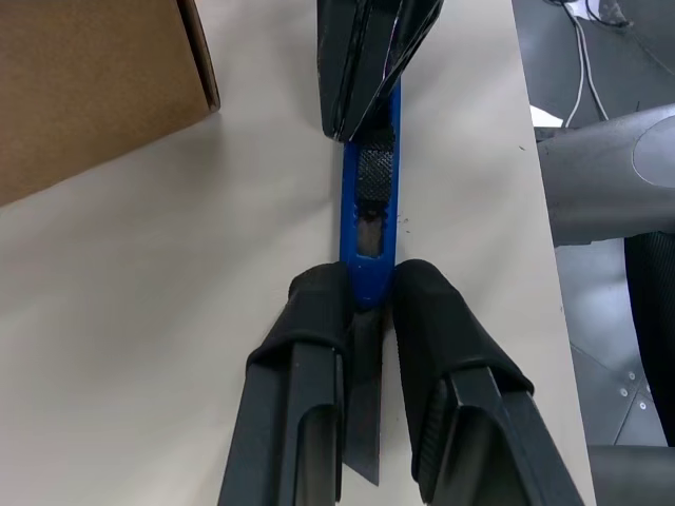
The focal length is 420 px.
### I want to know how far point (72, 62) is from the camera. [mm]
Roughly 80 millimetres.

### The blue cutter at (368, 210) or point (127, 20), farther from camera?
The more distant is the blue cutter at (368, 210).

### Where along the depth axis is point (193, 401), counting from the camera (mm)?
The depth is 98 millimetres.

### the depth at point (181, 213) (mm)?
Close to 110 millimetres.

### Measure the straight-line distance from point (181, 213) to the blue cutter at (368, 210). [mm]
They're about 50 millimetres apart.

